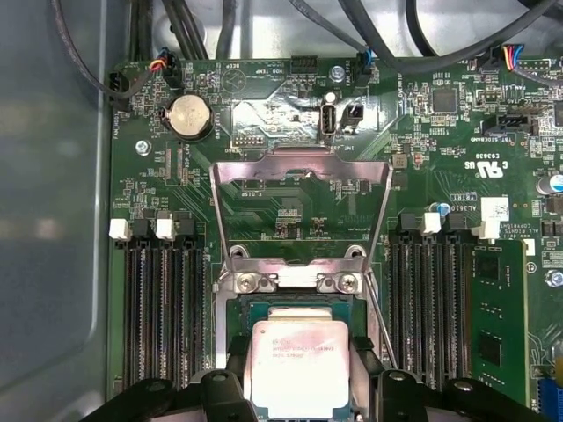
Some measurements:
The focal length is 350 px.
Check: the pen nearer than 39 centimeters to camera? No pen in view, so I can't say.
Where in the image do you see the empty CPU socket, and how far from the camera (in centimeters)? This image doesn't seem to have an empty CPU socket in it.
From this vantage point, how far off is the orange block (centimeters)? I can't spot any orange block.
